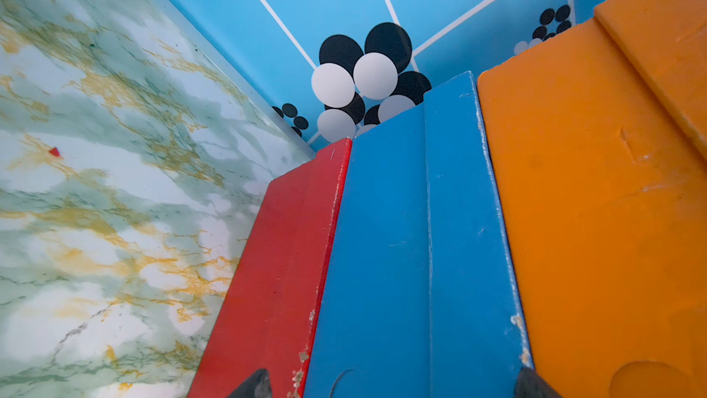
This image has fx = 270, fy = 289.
- How far does the arm still need to advance before the fingertips are even with the orange box at column 626, row 144, in millimeters?
- Roughly 64 millimetres.
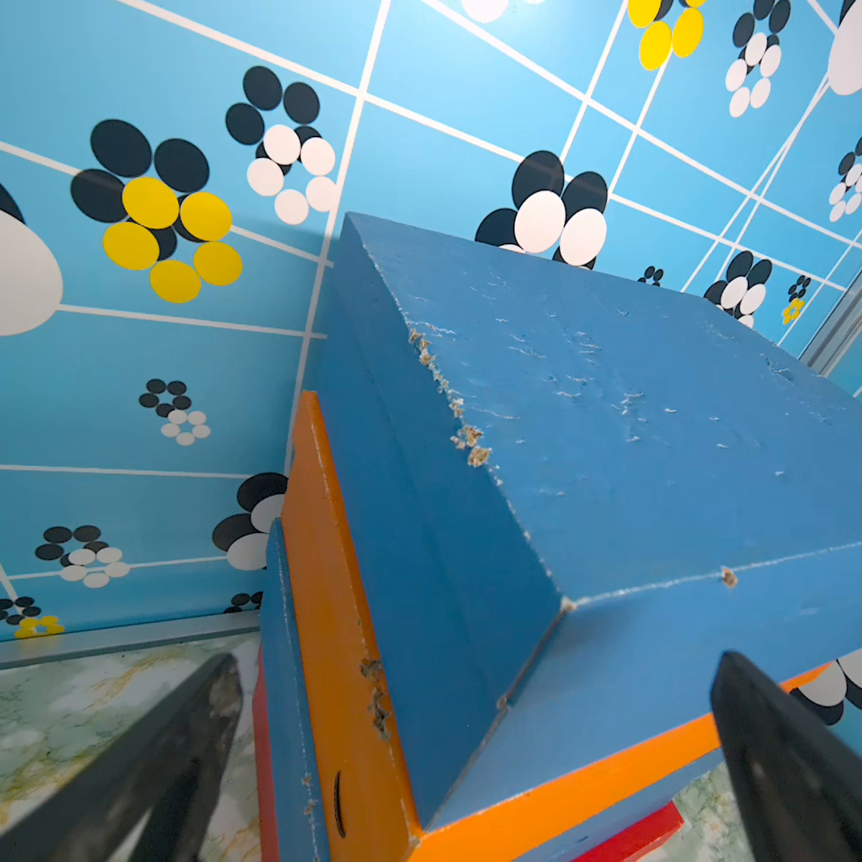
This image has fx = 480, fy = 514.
- How far does the arm still need to advance before the fingertips are even with the orange box at column 369, row 803, in millimeters?
- Roughly 43 millimetres.
